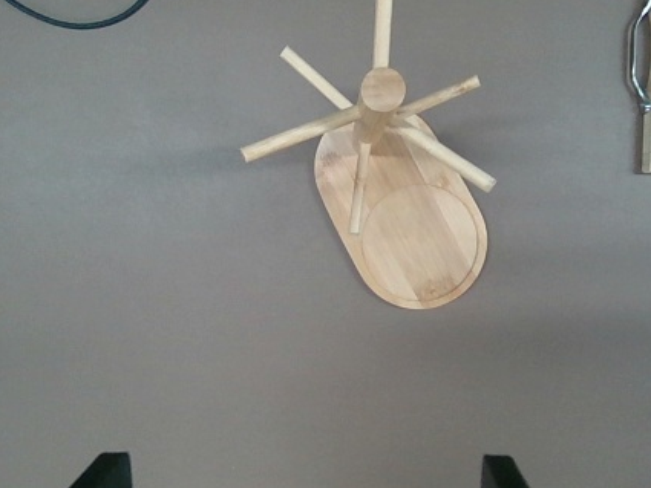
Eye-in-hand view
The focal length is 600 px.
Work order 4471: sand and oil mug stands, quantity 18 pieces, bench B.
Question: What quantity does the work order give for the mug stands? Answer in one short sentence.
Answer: The work order gives a quantity of 18 pieces.

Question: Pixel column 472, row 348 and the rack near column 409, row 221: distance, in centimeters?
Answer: 15.2

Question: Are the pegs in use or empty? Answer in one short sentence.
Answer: The pegs are empty.

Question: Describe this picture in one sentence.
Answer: A light wooden stand with several pegs and a rounded base sits on a plain grey surface, with part of a dark cord at the top left, part of a metal and wood object at the right edge, and two black gripper fingers at the bottom.

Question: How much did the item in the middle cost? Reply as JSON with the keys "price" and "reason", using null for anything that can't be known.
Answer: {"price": null, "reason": "The photo doesn't show what the item cost."}

